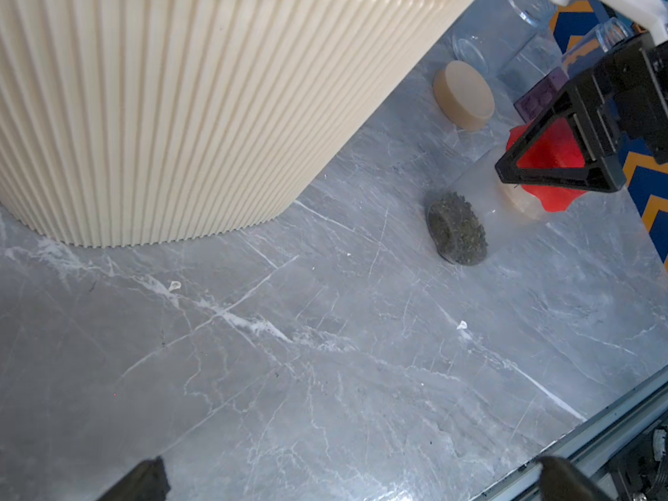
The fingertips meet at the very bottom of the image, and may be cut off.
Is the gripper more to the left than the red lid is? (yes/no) yes
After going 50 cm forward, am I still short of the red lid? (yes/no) no
